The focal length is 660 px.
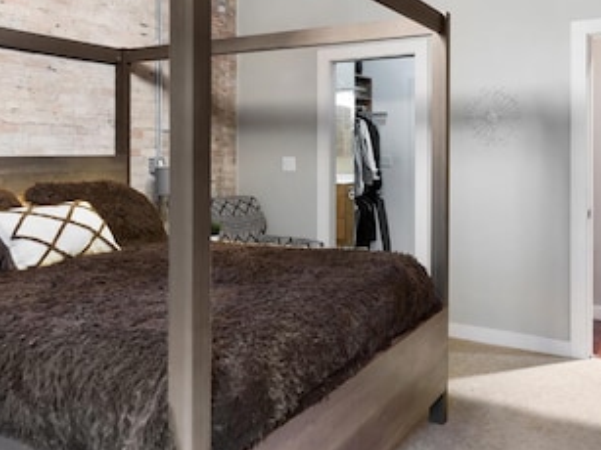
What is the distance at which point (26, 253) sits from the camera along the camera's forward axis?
2.73 meters

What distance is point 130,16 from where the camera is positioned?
4.18 metres

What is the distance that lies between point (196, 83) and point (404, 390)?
166cm

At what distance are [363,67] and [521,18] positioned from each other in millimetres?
2661

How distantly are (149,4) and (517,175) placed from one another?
8.67 ft

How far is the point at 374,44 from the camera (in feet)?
14.8

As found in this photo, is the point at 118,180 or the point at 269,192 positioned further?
the point at 269,192

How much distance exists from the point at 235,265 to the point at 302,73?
252 cm

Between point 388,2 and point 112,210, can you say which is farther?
point 112,210

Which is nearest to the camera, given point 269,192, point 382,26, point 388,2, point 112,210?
point 388,2

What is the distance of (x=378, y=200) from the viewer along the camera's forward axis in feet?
19.8

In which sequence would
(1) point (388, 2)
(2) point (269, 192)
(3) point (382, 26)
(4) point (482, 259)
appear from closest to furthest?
(1) point (388, 2), (3) point (382, 26), (4) point (482, 259), (2) point (269, 192)

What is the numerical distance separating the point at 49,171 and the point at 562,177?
118 inches

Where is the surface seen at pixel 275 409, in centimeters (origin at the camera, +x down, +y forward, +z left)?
(47, 170, 7)

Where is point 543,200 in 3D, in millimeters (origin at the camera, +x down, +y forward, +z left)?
(-155, 4071, -1472)

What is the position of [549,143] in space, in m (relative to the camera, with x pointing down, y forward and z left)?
(-0.50, 4.03, -1.50)

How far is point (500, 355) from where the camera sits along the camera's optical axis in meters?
4.06

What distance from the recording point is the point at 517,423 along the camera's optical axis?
303 cm

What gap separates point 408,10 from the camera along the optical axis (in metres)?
2.50

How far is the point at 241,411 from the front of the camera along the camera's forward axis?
1580mm

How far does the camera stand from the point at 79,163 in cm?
378

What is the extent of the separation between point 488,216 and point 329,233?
1203 millimetres
